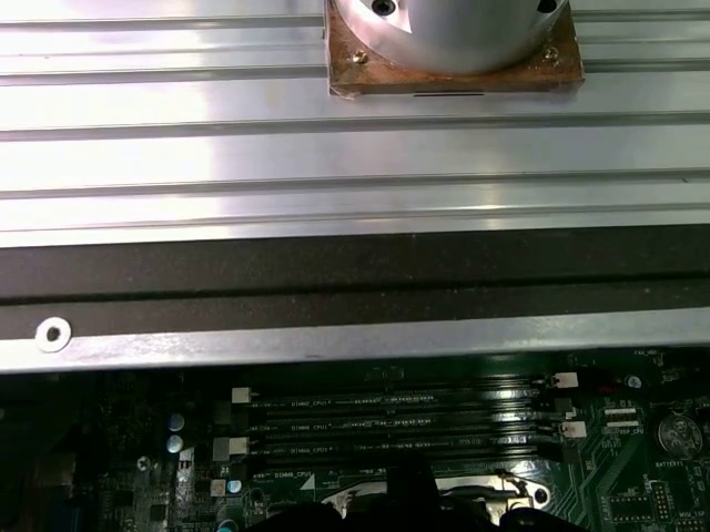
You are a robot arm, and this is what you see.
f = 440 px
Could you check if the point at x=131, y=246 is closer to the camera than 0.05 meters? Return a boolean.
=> False
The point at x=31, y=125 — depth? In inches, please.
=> Approximately 10.2 inches.
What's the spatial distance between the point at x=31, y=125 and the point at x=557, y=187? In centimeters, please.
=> About 31.6 centimeters.
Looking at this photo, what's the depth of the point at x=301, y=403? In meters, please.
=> Looks like 0.202 meters.
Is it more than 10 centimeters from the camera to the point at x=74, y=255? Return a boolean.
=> False
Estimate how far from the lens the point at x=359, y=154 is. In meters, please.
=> 0.262 meters, roughly.
